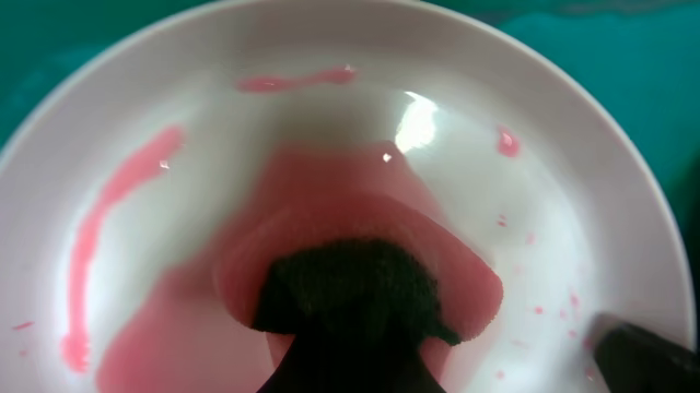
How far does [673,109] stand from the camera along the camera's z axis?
10.2 cm

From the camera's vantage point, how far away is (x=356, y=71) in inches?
3.70

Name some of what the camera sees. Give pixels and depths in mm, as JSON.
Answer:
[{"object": "sponge", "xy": [350, 289], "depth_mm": 78}]

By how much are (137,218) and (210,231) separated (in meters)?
0.02

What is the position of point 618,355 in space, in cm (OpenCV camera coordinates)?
(7.7, 4.5, 10.1)

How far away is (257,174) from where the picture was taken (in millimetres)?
97

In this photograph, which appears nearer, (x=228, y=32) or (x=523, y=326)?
(x=228, y=32)

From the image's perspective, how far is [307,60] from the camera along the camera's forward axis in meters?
0.09

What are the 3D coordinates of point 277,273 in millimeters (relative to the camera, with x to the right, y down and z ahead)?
(-17, 17, 82)

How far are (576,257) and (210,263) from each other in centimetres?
10.8

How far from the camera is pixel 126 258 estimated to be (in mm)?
99

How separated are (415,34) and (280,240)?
6.3cm

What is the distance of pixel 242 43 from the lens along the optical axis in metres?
0.09

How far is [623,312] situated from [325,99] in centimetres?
11.1

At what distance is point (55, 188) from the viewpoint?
91 mm

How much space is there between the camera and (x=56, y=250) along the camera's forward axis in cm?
9.5

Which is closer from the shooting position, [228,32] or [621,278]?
[228,32]
